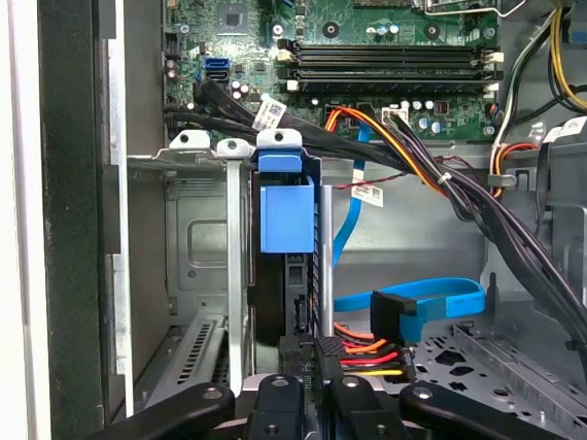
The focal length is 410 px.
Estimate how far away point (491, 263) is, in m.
0.265
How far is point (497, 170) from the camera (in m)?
0.284
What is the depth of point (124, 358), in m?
0.150
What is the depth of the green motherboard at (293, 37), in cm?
30.1
